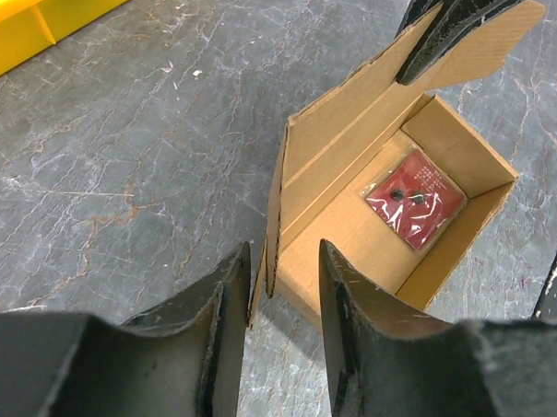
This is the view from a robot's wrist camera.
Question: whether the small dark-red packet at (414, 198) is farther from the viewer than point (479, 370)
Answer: Yep

